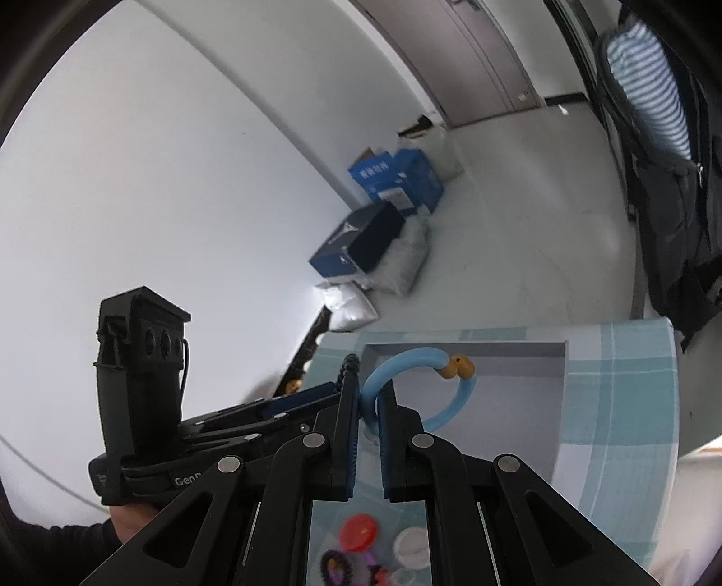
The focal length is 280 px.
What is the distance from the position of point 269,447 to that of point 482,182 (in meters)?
1.435

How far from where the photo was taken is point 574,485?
5.22 inches

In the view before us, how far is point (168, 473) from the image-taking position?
8.2cm

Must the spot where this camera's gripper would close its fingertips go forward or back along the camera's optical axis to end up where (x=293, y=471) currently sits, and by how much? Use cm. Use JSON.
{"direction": "back", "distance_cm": 6.7}

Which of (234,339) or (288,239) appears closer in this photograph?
(234,339)

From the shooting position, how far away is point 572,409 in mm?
169

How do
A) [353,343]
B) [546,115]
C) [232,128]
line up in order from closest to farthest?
[353,343] → [232,128] → [546,115]

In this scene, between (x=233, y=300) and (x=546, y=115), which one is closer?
(x=233, y=300)

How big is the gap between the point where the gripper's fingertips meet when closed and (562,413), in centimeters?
14.7

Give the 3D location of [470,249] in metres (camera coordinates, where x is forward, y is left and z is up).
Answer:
(0.980, -0.382, 0.237)

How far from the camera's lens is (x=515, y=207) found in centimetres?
96.7

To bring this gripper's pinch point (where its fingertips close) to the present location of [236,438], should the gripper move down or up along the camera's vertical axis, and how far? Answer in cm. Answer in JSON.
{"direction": "down", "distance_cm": 2.2}

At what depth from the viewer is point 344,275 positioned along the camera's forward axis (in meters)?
1.076

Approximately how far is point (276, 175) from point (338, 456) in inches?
46.93

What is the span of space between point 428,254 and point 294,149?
2.480ft

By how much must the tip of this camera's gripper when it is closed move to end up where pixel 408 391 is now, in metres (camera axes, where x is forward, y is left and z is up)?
(0.146, -0.039, -0.044)

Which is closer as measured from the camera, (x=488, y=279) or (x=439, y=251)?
(x=488, y=279)

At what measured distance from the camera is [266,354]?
105.3cm

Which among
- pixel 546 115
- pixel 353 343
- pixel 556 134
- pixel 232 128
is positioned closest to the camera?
pixel 353 343

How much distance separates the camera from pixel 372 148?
1408mm

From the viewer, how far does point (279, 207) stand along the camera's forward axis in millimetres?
1048

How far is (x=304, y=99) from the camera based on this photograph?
3.530ft

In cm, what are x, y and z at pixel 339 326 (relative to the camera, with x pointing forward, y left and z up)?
(110.4, 12.0, -5.4)

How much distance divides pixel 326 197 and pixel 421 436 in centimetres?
127.7

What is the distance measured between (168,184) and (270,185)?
0.428m

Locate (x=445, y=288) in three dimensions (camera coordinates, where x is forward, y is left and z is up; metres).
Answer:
(0.946, -0.267, 0.085)

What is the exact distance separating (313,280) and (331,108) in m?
0.962
